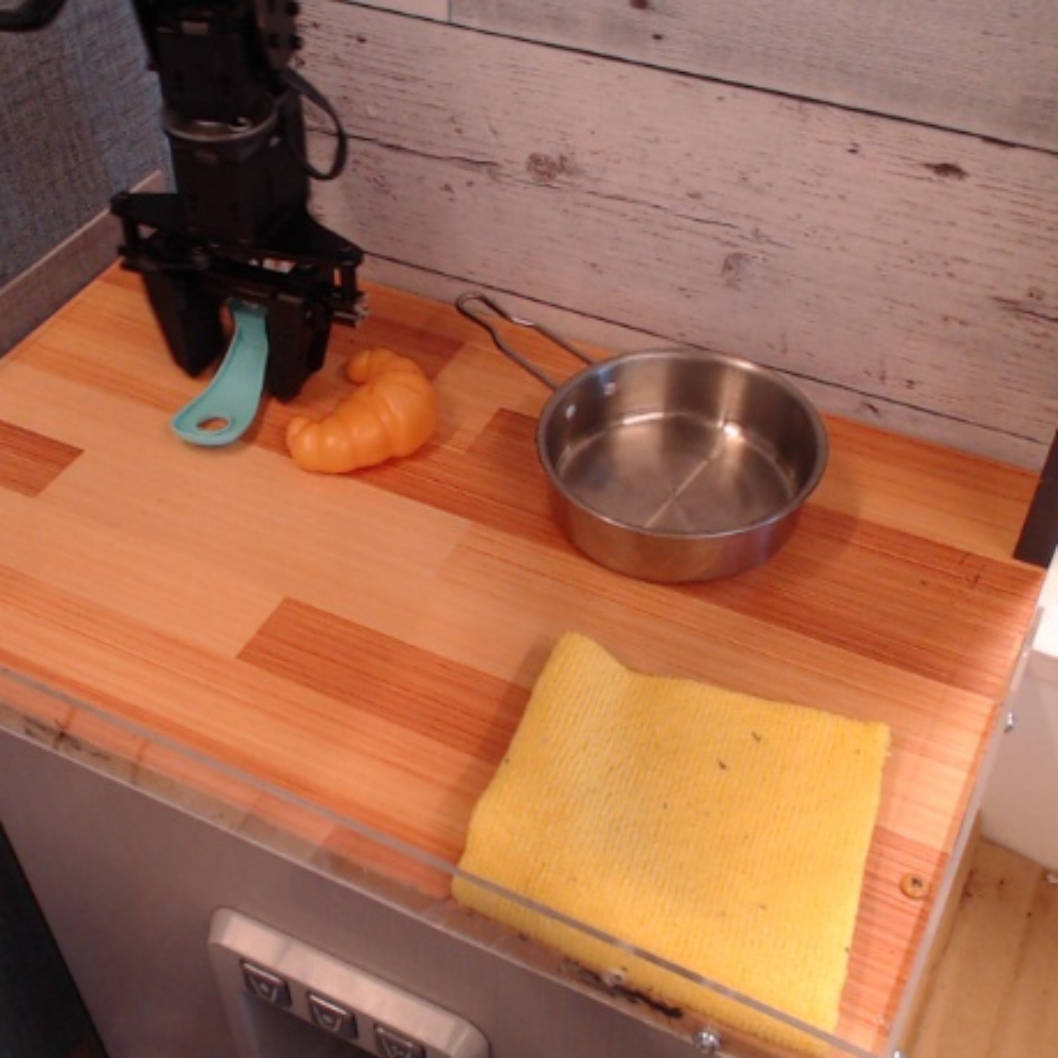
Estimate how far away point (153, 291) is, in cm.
53.2
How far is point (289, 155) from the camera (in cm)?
51.2
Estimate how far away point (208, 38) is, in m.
0.454
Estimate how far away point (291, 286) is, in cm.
51.3
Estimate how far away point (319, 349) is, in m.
0.551
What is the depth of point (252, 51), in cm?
46.8
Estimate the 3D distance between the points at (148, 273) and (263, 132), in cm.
8.0
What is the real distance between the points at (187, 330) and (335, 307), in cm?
7.0
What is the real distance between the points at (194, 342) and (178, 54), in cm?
12.6
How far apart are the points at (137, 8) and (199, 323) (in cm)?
13.3
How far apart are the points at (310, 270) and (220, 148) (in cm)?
5.9
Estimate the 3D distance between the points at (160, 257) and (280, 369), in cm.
6.1
